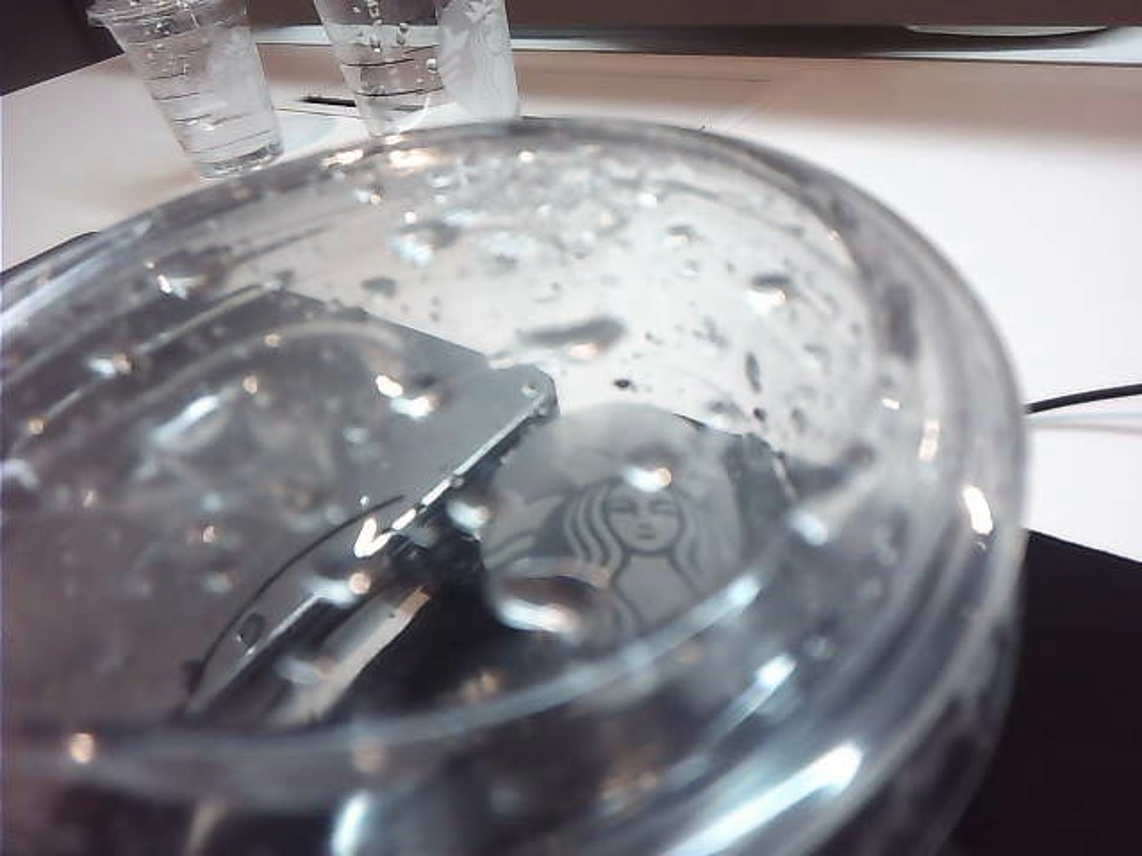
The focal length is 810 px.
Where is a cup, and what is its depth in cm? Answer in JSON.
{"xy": [191, 52], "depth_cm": 47.9}
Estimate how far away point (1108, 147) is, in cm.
34.4
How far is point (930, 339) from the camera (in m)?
0.277
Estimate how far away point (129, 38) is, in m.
0.470
